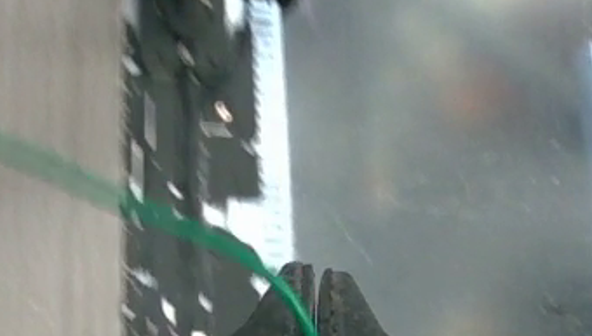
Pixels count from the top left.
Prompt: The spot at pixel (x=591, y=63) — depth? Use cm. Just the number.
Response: 76.1

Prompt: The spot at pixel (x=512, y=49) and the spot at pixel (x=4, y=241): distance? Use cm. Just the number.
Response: 48.9

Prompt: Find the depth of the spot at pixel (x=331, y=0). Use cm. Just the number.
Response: 66.6

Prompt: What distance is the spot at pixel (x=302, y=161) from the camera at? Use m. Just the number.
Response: 0.615

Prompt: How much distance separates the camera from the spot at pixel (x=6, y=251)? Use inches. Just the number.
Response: 20.4

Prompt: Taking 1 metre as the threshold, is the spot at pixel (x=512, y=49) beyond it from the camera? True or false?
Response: false

